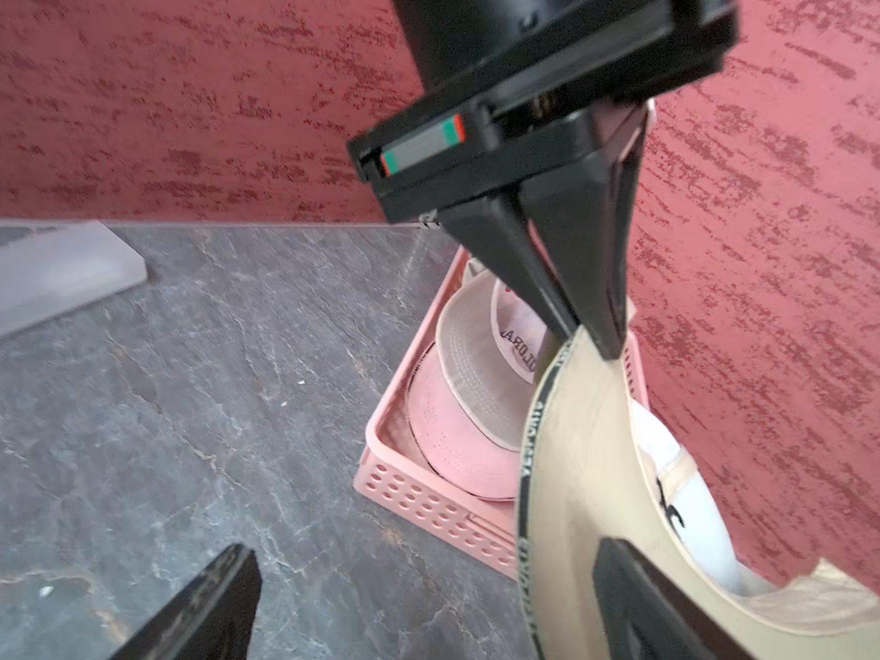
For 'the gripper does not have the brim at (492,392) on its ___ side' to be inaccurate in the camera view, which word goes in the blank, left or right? Right
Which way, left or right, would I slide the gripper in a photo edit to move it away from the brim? Left
